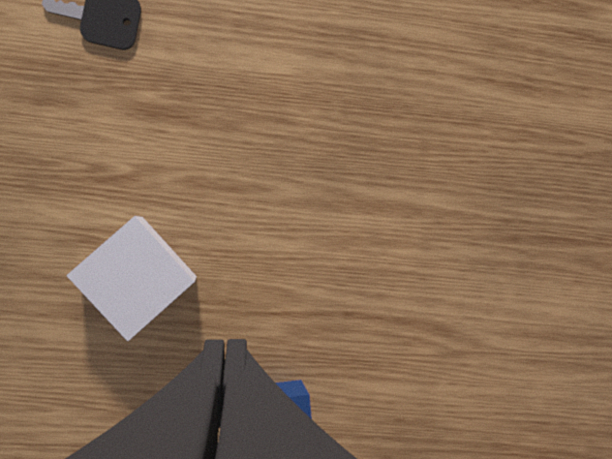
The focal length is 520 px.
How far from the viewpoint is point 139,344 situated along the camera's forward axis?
26.5 centimetres

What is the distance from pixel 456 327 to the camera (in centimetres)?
29.4

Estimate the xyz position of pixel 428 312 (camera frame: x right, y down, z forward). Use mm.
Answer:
(66, 45, 291)

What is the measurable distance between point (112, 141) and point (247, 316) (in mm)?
114

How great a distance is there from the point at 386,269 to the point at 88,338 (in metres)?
0.160

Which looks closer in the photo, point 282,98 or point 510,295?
point 282,98

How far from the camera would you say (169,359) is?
268 mm

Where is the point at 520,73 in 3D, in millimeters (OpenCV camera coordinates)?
(118, -87, 299)

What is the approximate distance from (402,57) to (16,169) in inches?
8.25

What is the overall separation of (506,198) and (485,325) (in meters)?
0.072

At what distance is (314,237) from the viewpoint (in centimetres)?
28.0

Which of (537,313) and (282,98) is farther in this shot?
(537,313)

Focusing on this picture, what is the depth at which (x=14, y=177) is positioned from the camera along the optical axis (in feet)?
0.833

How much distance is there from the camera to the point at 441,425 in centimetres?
29.3

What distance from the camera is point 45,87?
0.256 meters

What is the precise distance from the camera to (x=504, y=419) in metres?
0.299
